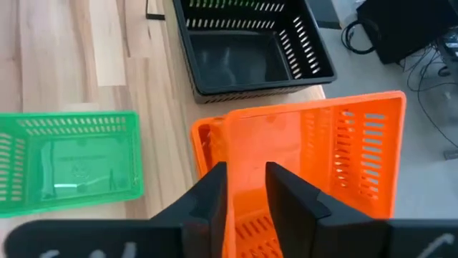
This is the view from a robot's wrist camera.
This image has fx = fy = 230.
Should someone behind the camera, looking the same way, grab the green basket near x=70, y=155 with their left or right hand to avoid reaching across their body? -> left
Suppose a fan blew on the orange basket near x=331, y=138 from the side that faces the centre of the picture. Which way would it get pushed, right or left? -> right
